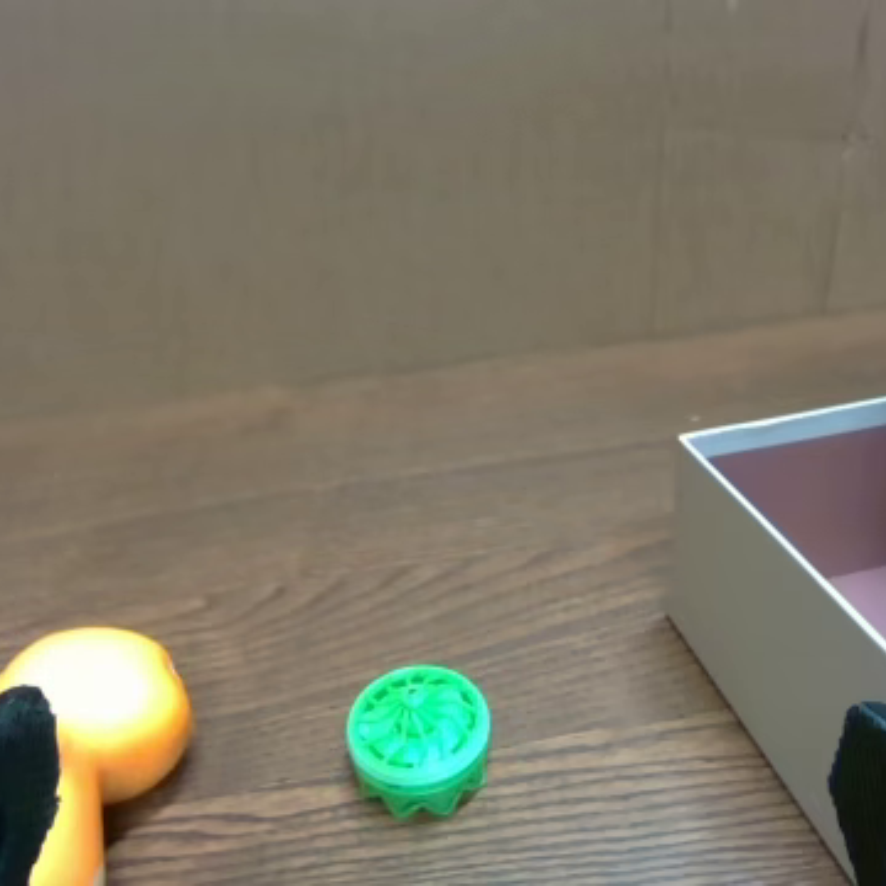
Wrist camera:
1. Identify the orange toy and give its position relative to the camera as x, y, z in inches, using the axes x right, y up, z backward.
(-4.7, -3.0, -10.7)
